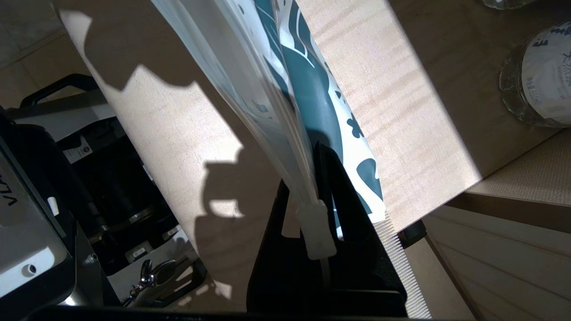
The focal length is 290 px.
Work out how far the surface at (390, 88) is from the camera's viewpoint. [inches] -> Roughly 8.0 in from the viewpoint.
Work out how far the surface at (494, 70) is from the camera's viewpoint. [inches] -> Roughly 8.4 in from the viewpoint.
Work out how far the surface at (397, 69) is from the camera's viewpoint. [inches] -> Roughly 8.1 in from the viewpoint.
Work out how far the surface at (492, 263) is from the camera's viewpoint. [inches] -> Roughly 27.6 in from the viewpoint.
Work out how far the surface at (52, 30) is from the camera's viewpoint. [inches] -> Roughly 36.3 in from the viewpoint.
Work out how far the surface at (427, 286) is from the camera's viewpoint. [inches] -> Roughly 40.1 in from the viewpoint.
